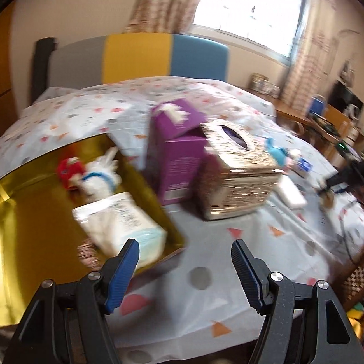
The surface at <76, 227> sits 21.3 centimeters from the camera.
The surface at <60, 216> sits 22.2 centimeters from the camera.
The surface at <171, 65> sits 83.8 centimeters from the camera.
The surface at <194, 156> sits 22.4 centimeters from the camera.
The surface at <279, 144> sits 54.6 centimeters from the camera.
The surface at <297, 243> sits 24.5 centimeters from the camera.
